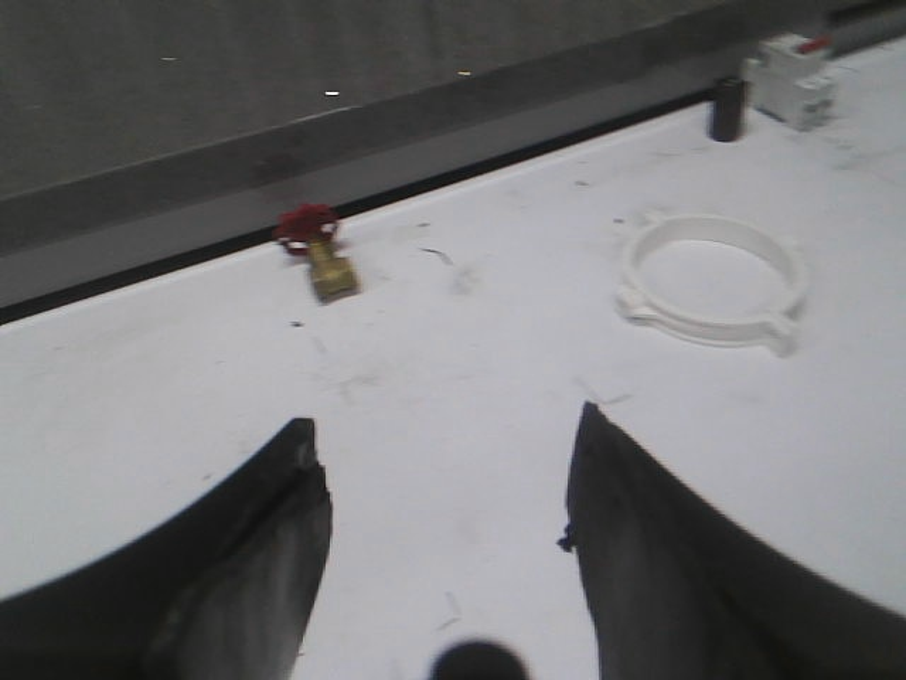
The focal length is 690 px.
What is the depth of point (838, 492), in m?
0.366
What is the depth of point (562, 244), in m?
0.548
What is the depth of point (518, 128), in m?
0.630
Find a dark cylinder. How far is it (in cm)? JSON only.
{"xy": [728, 109], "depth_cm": 62.3}
